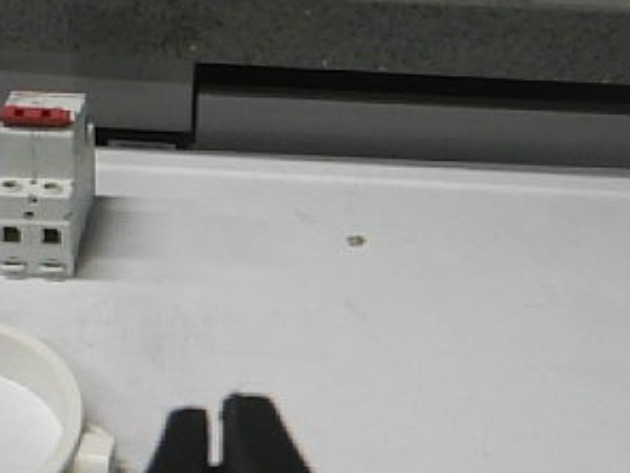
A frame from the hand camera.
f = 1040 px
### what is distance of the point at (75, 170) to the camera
The camera is 45.9 centimeters from the point at (75, 170).

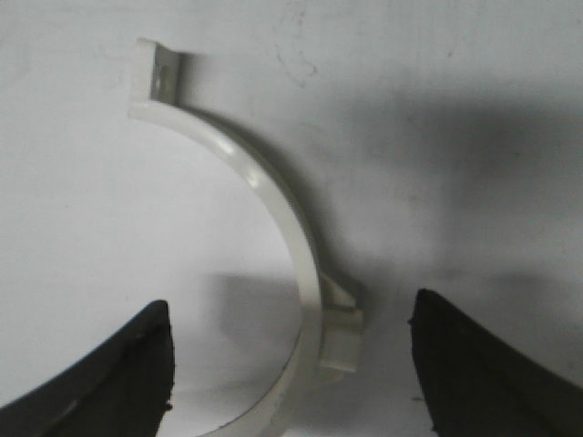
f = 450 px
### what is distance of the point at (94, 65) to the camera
The camera is 14.7 centimeters from the point at (94, 65).

